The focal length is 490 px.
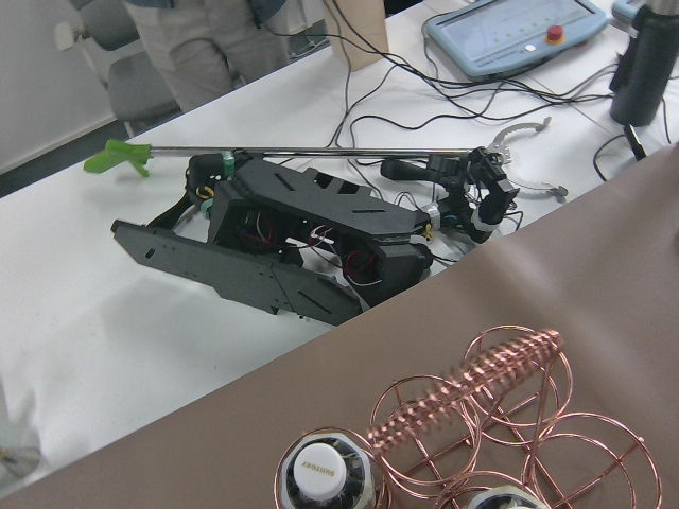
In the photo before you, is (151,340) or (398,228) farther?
(151,340)

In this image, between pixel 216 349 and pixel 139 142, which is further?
pixel 139 142

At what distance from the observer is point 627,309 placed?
55.7 cm

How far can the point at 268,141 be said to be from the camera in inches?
35.18

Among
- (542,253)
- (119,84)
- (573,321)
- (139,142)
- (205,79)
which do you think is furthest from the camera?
(119,84)

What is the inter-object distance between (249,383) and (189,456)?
0.302ft

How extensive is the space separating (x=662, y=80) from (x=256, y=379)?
27.65 inches

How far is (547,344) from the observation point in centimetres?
42.2

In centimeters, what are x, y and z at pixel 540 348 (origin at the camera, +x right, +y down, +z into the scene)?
(16.9, 7.7, 41.6)

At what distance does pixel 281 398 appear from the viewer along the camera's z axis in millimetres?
523

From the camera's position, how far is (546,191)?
75.8 cm

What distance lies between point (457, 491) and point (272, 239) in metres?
0.339

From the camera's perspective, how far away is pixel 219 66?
117.4 centimetres

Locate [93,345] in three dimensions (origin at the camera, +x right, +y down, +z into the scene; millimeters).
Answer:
(-335, 120, 671)

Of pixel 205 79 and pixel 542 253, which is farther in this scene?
pixel 205 79

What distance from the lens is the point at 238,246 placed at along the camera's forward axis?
60.1 centimetres

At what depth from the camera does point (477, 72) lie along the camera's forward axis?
0.881m

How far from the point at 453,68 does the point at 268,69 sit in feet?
1.602

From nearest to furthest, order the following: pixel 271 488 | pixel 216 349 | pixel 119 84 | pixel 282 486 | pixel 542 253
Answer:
pixel 282 486, pixel 271 488, pixel 542 253, pixel 216 349, pixel 119 84

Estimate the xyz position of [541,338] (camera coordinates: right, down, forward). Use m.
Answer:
(0.174, 0.070, 0.426)

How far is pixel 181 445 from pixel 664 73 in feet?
2.615

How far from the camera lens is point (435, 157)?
707 mm

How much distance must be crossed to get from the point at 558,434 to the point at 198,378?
423 mm
